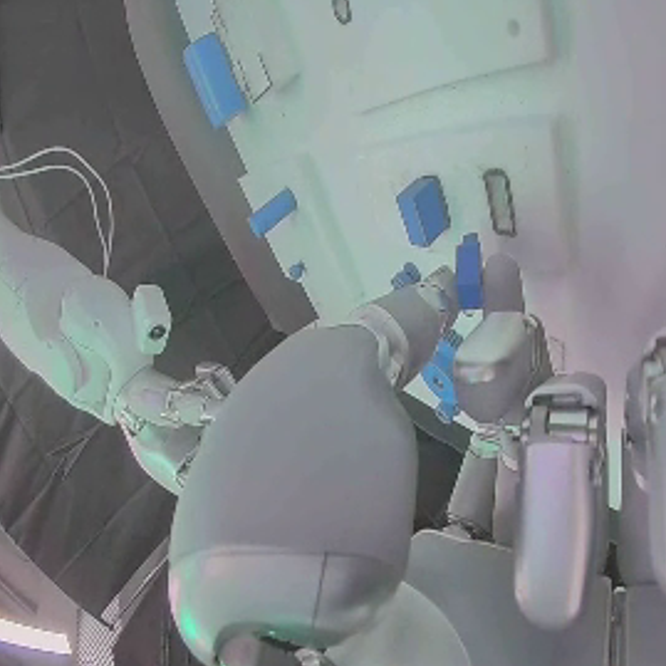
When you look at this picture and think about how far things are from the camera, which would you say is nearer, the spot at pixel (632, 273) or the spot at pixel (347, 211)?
spot at pixel (632, 273)
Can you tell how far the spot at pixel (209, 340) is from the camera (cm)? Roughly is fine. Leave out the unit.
126
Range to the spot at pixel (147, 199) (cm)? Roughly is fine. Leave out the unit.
99
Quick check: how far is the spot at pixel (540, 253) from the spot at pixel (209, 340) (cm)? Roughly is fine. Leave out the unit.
127
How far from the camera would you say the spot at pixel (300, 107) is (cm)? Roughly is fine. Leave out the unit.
21
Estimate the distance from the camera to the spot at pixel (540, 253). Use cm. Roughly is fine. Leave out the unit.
11
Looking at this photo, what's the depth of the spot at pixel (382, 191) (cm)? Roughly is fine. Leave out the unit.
18
